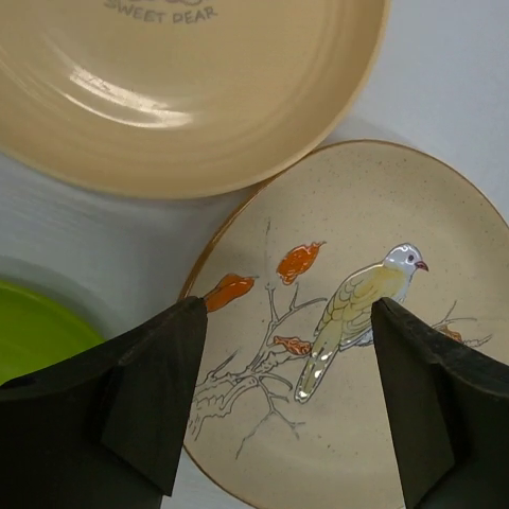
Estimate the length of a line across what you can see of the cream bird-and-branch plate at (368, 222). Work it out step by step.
Real size ≈ 19.4 cm
Edge pixels: (217, 483), (464, 178)
Size in pixels = √((464 − 217)² + (483 − 178)²) = 392 px
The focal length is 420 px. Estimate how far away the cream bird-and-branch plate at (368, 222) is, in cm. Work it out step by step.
Depth = focal length × real size ÷ size in pixels = 420 × 19.4 ÷ 392 = 20.8 cm
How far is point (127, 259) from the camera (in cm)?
18.7
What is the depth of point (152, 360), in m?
0.101
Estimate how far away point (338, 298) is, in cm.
22.4
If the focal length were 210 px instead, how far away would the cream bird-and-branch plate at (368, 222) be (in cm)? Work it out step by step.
Depth = focal length × real size ÷ size in pixels = 210 × 19.4 ÷ 392 = 10.4 cm
